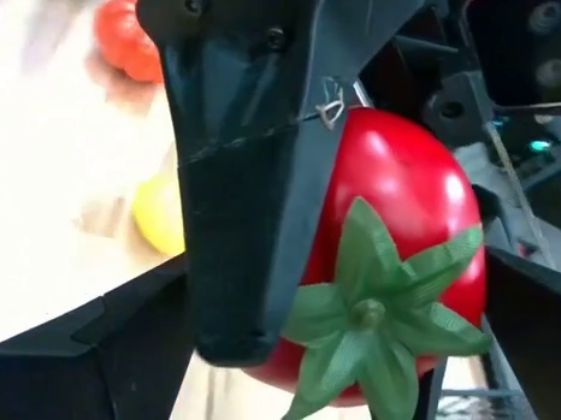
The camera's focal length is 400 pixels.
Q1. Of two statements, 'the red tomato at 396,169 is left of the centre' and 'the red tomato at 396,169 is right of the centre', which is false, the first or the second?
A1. The first

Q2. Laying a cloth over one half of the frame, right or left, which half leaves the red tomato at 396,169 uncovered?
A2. Left

